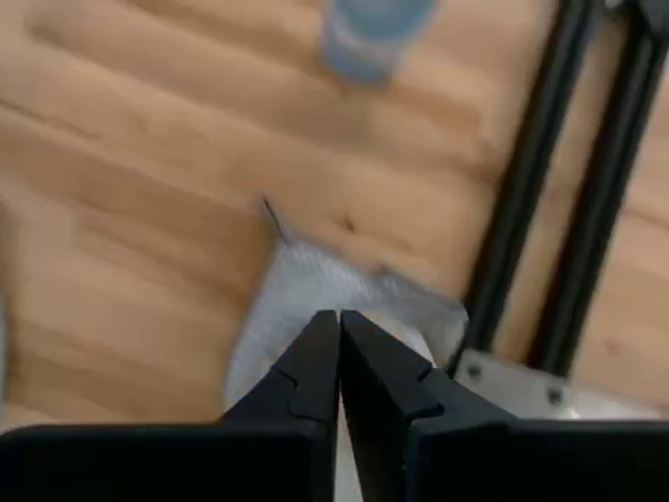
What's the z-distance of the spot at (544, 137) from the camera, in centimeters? 31.6 cm
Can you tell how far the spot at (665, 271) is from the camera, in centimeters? 33.3 cm
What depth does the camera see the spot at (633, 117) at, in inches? 12.8 in
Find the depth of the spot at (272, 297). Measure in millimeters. 295 mm
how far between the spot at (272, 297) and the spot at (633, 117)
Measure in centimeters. 27.6 cm
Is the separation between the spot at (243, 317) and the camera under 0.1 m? no
